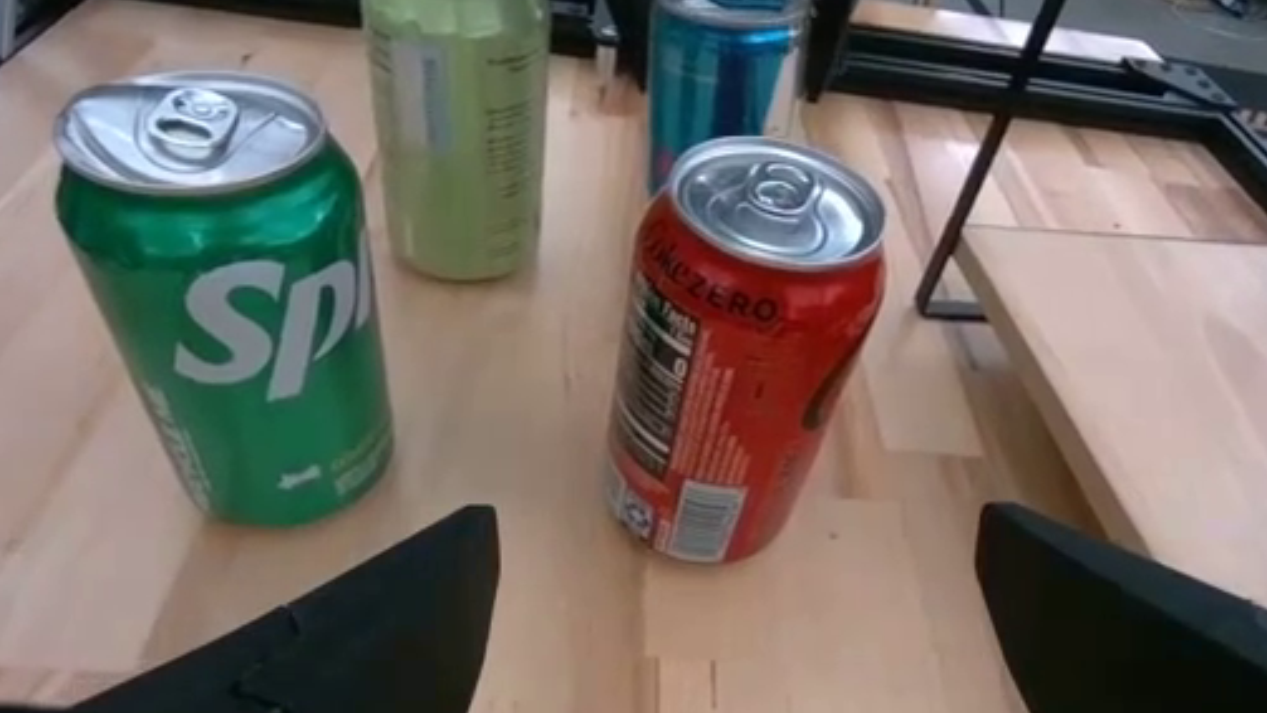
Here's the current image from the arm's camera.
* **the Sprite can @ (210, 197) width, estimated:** 64 millimetres
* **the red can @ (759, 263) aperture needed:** 58 millimetres
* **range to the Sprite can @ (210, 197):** 175 millimetres
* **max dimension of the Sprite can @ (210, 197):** 126 millimetres
